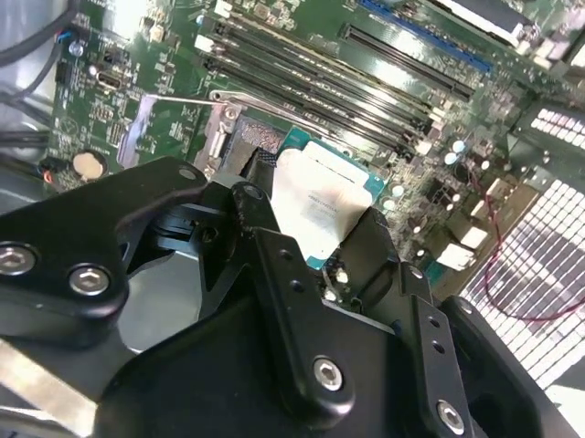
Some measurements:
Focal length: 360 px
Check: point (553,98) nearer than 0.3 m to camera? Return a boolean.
True

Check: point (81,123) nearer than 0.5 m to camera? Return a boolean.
True

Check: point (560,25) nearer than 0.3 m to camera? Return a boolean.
True

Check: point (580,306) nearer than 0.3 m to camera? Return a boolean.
True

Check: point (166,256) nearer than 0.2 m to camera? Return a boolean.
True

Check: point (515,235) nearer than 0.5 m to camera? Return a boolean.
True

